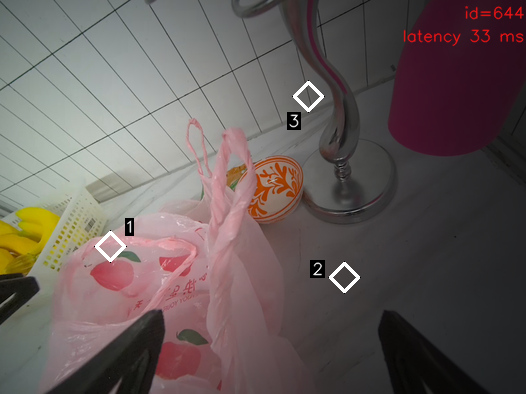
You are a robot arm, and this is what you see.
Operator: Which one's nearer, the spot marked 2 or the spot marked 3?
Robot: The spot marked 2
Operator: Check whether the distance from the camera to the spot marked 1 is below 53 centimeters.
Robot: Yes
